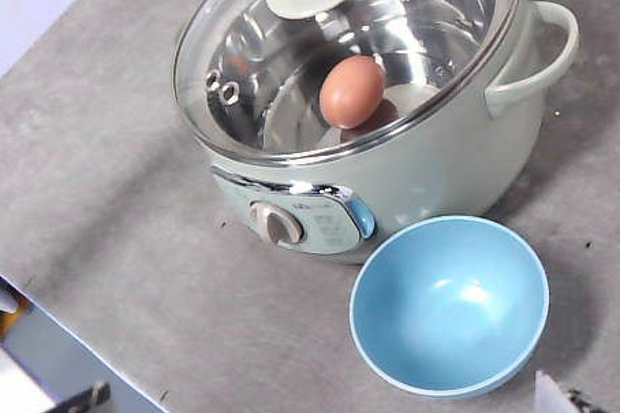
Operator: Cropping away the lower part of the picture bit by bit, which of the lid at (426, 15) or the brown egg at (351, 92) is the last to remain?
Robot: the lid
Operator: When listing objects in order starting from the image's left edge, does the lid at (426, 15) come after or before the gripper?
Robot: after
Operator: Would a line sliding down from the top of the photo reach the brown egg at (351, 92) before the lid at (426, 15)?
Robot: no
